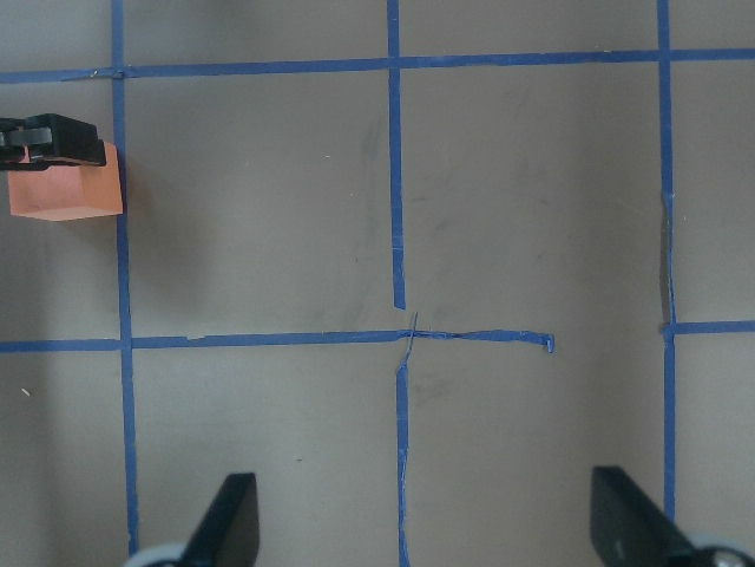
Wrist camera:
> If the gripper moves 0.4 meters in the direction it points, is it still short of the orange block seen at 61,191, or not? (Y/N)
N
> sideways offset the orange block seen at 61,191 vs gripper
left by 26.0 centimeters
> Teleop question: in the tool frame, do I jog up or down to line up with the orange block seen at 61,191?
up
